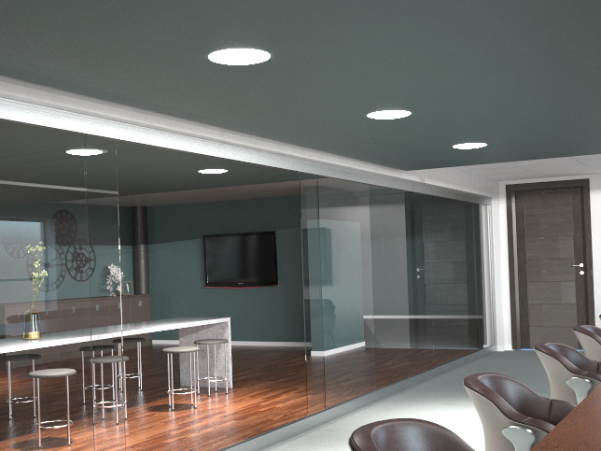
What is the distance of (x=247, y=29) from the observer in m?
2.93

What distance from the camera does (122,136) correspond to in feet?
14.1

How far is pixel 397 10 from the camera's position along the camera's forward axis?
109 inches

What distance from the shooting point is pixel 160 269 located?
525 inches

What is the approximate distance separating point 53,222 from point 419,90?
1.86 meters

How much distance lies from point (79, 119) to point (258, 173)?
11.4 feet

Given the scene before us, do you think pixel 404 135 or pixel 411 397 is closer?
pixel 404 135

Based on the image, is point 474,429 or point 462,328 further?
point 462,328

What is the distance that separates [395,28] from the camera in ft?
9.78

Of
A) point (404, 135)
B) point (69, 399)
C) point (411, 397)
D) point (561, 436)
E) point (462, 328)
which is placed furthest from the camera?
point (462, 328)

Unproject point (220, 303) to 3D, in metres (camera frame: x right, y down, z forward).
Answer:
(-1.23, 1.20, 12.77)

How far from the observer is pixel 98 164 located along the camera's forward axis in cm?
418

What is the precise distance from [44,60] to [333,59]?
1146mm

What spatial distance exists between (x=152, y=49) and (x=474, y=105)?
203 cm

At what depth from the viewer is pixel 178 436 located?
589 cm

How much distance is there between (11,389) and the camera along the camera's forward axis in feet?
11.8

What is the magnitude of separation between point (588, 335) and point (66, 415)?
3012mm

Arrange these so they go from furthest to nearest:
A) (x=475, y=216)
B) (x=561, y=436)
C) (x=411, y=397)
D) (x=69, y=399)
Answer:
(x=475, y=216), (x=411, y=397), (x=69, y=399), (x=561, y=436)

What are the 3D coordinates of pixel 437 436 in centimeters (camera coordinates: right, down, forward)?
(38, 58, 227)

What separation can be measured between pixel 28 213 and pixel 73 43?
1.01m

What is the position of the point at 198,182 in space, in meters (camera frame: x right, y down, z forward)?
(-1.00, -0.42, 8.08)

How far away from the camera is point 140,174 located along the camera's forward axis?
7.21 m

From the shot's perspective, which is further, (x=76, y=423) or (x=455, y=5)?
(x=76, y=423)
